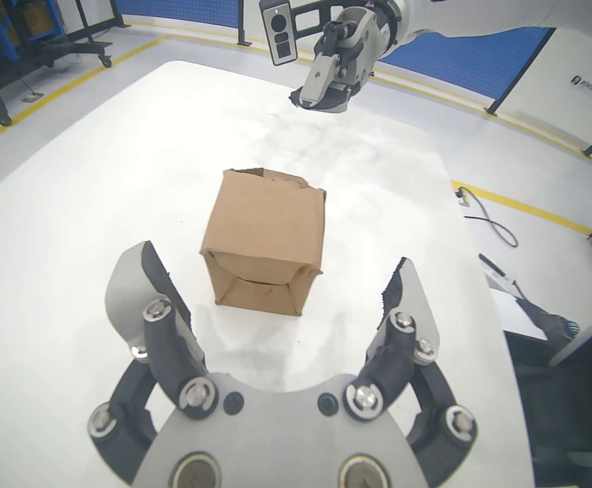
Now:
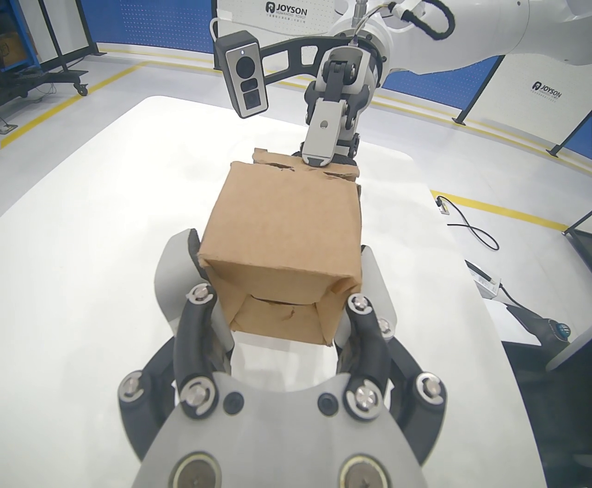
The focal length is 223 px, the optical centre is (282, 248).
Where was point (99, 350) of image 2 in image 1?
[108, 274]
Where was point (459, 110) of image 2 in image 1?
[491, 99]
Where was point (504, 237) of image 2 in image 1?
[525, 235]
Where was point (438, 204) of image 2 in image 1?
[458, 195]
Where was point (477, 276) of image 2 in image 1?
[490, 270]
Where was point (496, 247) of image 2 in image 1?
[514, 244]
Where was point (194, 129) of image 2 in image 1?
[211, 92]
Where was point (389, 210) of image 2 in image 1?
[398, 182]
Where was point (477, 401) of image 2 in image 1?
[464, 364]
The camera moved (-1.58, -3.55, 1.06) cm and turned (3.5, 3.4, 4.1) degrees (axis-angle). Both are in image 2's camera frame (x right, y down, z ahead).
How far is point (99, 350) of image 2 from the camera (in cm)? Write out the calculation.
In image 1: (108, 274)
Lens distortion: too large to triangulate
Estimated depth ≈ 16.9 cm
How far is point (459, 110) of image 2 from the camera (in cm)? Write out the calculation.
In image 1: (491, 99)
Lens distortion: too large to triangulate
Estimated depth ≈ 255.1 cm
